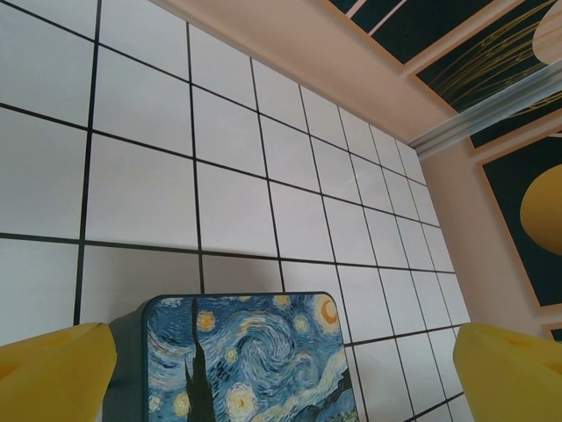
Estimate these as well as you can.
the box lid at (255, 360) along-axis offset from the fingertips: 94 millimeters
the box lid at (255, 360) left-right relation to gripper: left
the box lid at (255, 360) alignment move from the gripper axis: 18 millimeters left, then 118 millimeters down
